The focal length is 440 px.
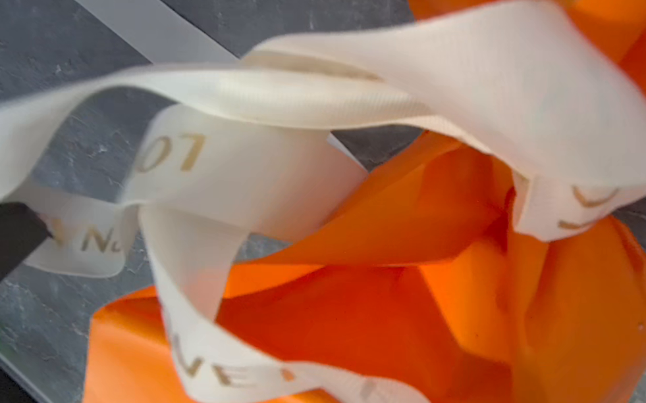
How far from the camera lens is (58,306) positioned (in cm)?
31.4

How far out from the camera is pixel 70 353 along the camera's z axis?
1.045ft

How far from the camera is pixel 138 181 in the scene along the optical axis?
0.310 feet

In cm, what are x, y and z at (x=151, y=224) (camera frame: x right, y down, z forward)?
(-3.0, 0.4, 9.4)

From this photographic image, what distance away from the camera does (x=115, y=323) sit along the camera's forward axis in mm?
124

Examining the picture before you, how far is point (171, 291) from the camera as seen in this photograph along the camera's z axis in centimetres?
9.4

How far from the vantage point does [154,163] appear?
93mm

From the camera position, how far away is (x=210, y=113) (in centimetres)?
8.8

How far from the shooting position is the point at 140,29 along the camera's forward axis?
23.1 centimetres

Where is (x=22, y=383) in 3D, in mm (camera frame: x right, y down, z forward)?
(-195, 117, 358)

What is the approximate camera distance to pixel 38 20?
271 millimetres

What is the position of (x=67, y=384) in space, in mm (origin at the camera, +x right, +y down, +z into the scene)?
(-155, 110, 328)
